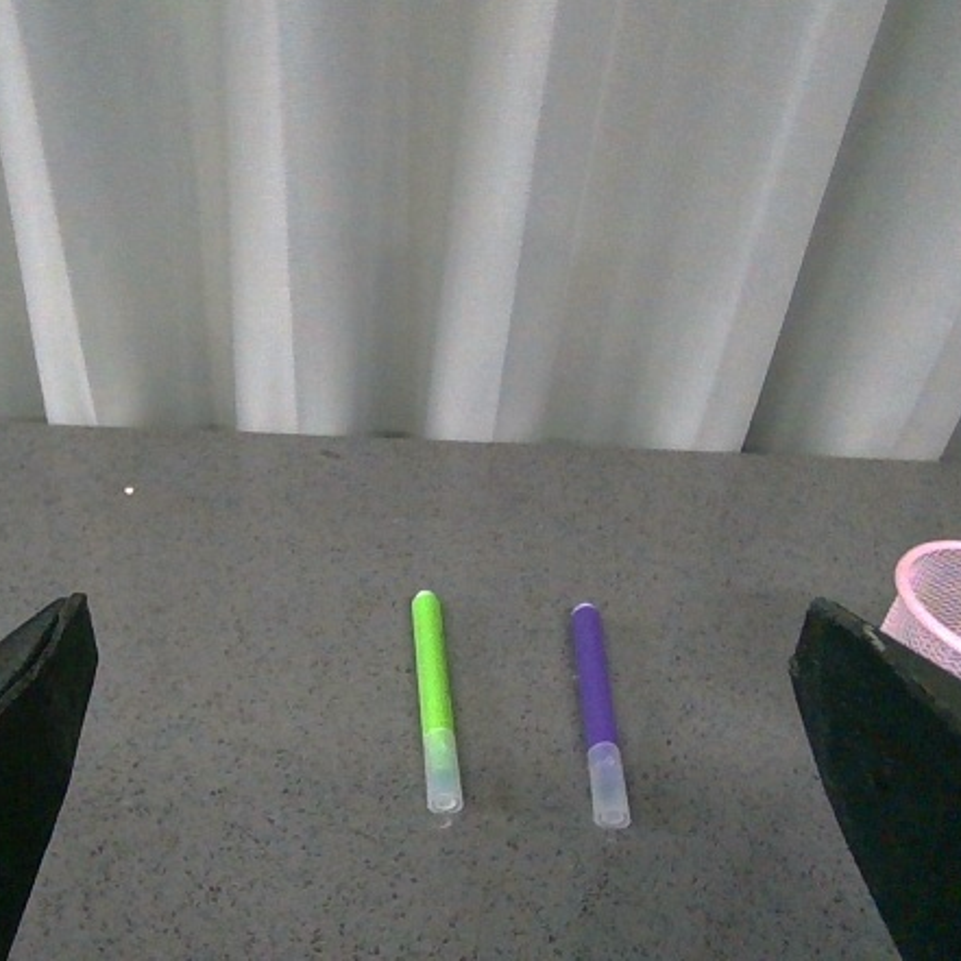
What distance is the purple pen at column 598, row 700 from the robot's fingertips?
0.364 m.

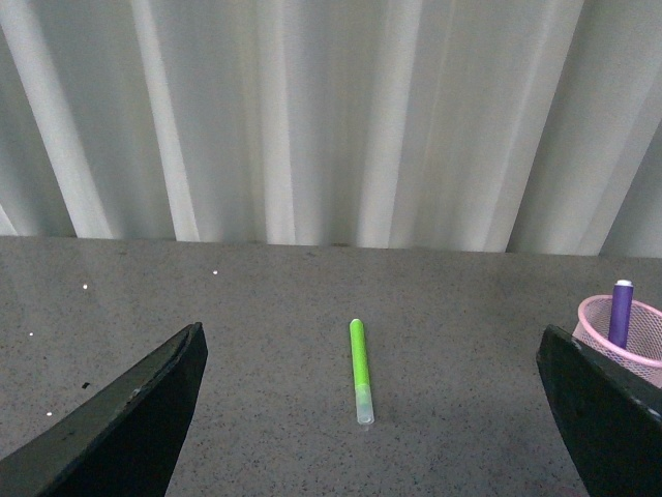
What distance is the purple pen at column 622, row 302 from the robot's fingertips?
0.395 m.

